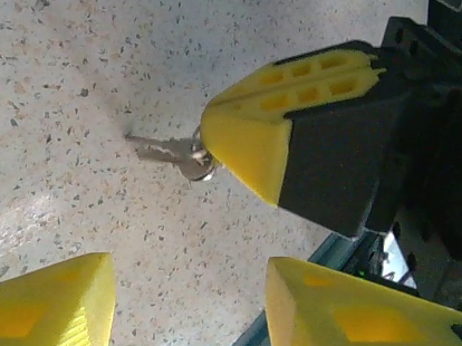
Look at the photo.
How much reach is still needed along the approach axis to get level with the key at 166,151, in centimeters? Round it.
9 cm.
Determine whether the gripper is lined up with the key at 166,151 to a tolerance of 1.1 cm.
no
